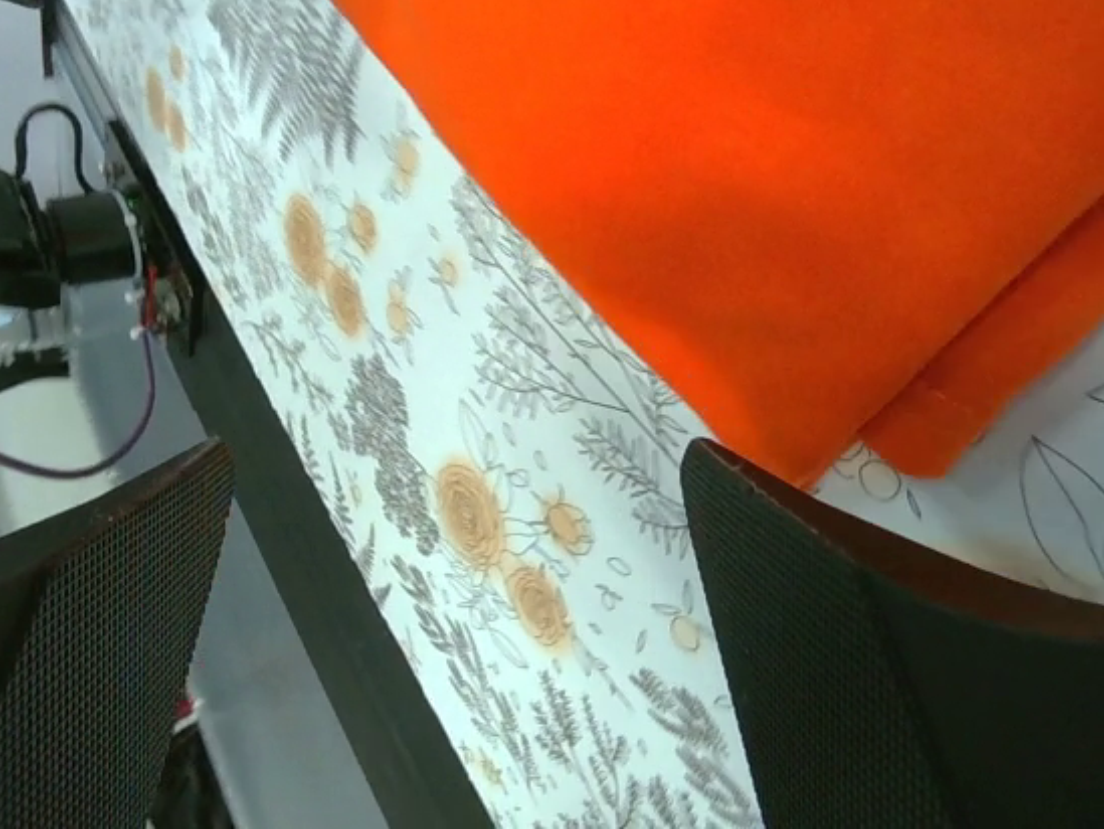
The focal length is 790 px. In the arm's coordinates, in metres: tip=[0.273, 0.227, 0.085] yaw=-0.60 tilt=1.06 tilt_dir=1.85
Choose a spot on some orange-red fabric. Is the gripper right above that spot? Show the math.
Orange-red fabric: pixel (787, 103)
Going straight down, the gripper lands at: (659, 397)
Error right in the image ~ 0.033 m
Error up in the image ~ 0.064 m
Image right, in the arm's axes = (cos(yaw), sin(yaw)) = (cos(-0.60), sin(-0.60)) = (0.825, -0.565)
Image up, in the arm's axes = (-sin(yaw), cos(yaw)) = (0.565, 0.825)
Move = error right * image right + error up * image up = 0.033 * (0.825, -0.565) + 0.064 * (0.565, 0.825) = (0.063, 0.034) m
Target = tip + move = (0.273, 0.227) + (0.063, 0.034) = (0.336, 0.261) m
Distance to move = sqrt(0.063**2 + 0.034**2) = 0.072 m
Lined up (within 0.02 m)? 0.072 >= 0.02, so no
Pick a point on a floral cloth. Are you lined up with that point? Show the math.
Floral cloth: pixel (487, 441)
Going straight down, the gripper lands at: (659, 397)
Error right in the image ~ -0.083 m
Error up in the image ~ -0.042 m
Image right, in the arm's axes = (cos(yaw), sin(yaw)) = (cos(-0.60), sin(-0.60)) = (0.825, -0.565)
Image up, in the arm's axes = (-sin(yaw), cos(yaw)) = (0.565, 0.825)
Move = error right * image right + error up * image up = -0.083 * (0.825, -0.565) + (-0.042) * (0.565, 0.825) = (-0.092, 0.012) m
Target = tip + move = (0.273, 0.227) + (-0.092, 0.012) = (0.181, 0.239) m
Distance to move = sqrt((-0.092)**2 + 0.012**2) = 0.093 m
Lined up (within 0.02 m)? 0.093 >= 0.02, so no
